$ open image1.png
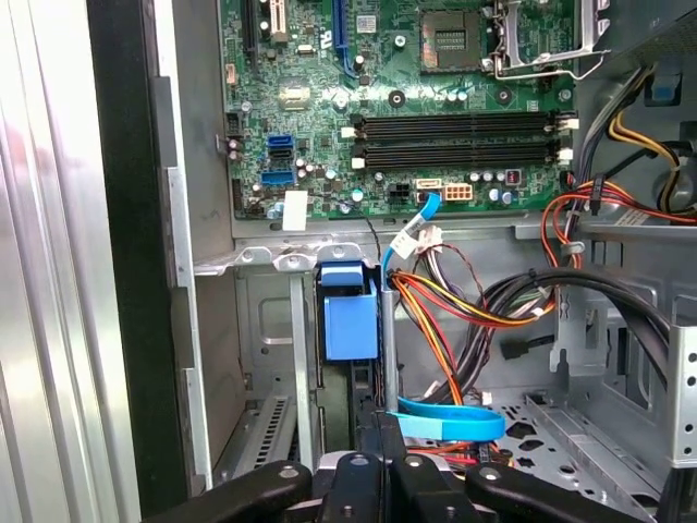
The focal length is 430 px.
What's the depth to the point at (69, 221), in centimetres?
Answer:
Approximately 32.9 cm.
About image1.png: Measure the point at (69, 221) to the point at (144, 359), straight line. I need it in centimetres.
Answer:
Approximately 23.1 cm.
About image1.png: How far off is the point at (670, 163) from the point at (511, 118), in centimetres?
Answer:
Approximately 10.1 cm.
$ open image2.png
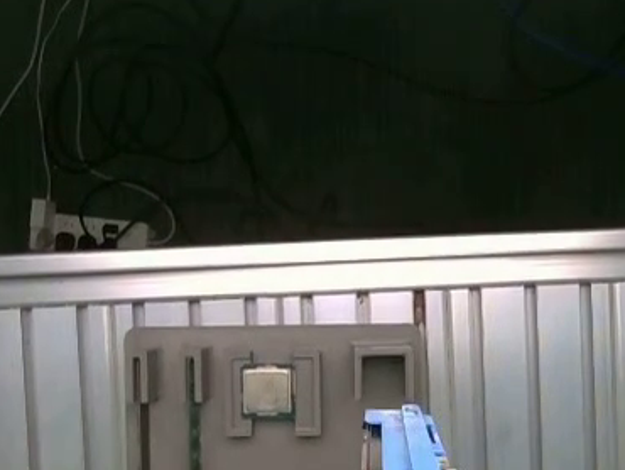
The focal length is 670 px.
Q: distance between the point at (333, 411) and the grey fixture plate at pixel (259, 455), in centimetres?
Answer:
Approximately 6.0 cm.
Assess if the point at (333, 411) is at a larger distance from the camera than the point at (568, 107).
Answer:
No.
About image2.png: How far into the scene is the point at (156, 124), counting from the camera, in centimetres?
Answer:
Approximately 136.0 cm.
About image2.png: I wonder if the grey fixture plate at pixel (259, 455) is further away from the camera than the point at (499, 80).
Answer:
No.
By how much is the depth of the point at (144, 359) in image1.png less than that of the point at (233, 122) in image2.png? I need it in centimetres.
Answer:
118.9 cm.
